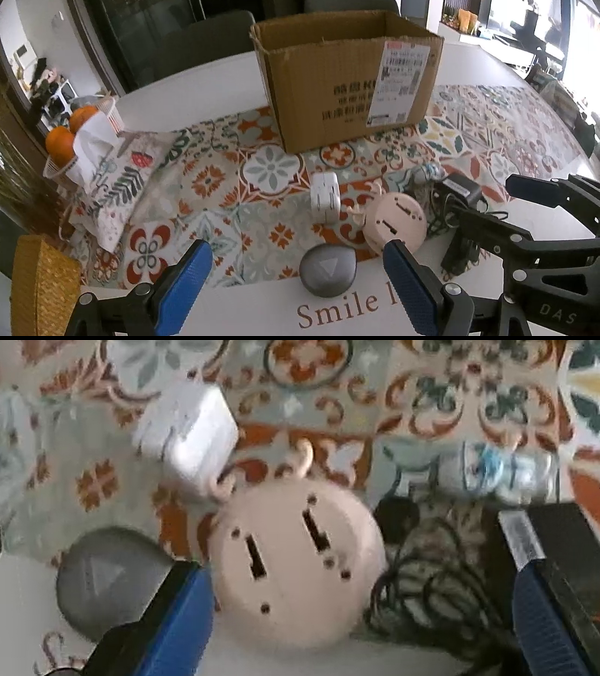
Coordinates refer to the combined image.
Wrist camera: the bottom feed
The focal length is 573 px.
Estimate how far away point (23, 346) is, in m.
0.347
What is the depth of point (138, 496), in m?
0.274
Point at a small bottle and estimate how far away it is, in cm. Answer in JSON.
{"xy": [493, 475], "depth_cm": 24.5}
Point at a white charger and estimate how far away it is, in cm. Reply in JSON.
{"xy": [188, 434], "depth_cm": 24.0}
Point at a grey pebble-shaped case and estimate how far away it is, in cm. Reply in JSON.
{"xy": [103, 581], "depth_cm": 22.0}
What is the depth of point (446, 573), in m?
0.213
